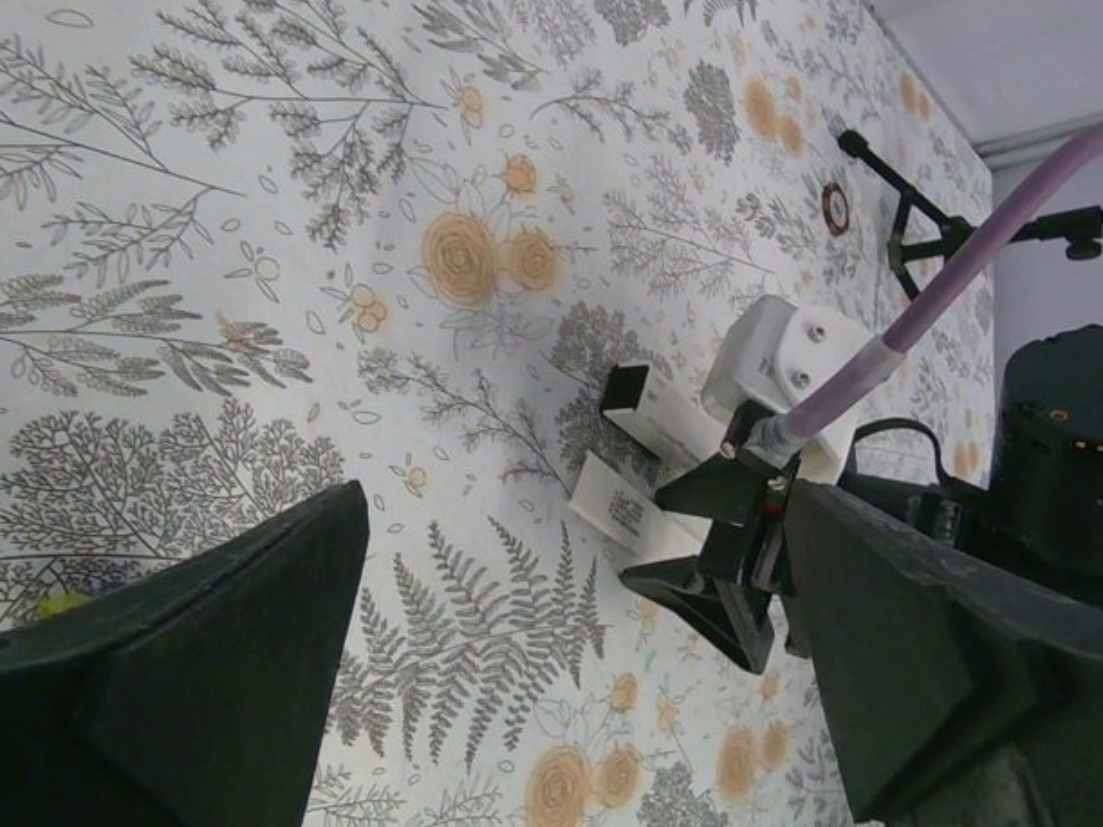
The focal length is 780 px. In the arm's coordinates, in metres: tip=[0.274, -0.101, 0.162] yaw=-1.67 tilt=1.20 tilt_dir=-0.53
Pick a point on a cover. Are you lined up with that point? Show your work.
Cover: pixel (611, 495)
Going straight down, the gripper lands at: (242, 503)
Gap right in the picture ≈ 0.180 m
Gap up in the picture ≈ 0.006 m
Picture right, in the arm's axes = (cos(yaw), sin(yaw)) = (cos(-1.67), sin(-1.67)) = (-0.099, -0.995)
Picture up, in the arm's axes = (-sin(yaw), cos(yaw)) = (0.995, -0.099)
Move = gap right · picture right + gap up · picture up = 0.180 · (-0.099, -0.995) + 0.006 · (0.995, -0.099) = (-0.012, -0.180) m
Target = tip + move = (0.274, -0.101) + (-0.012, -0.180) = (0.262, -0.281) m
Distance to move = √((-0.012)² + (-0.180)²) = 0.180 m
Lined up (within 0.02 m)? 0.180 ≥ 0.02, so no
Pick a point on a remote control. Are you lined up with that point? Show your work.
Remote control: pixel (670, 421)
Going straight down, the gripper lands at: (242, 503)
Gap right in the picture ≈ 0.196 m
Gap up in the picture ≈ 0.042 m
Picture right, in the arm's axes = (cos(yaw), sin(yaw)) = (cos(-1.67), sin(-1.67)) = (-0.099, -0.995)
Picture up, in the arm's axes = (-sin(yaw), cos(yaw)) = (0.995, -0.099)
Move = gap right · picture right + gap up · picture up = 0.196 · (-0.099, -0.995) + 0.042 · (0.995, -0.099) = (0.022, -0.199) m
Target = tip + move = (0.274, -0.101) + (0.022, -0.199) = (0.296, -0.300) m
Distance to move = √(0.022² + (-0.199)²) = 0.200 m
Lined up (within 0.02 m)? 0.200 ≥ 0.02, so no
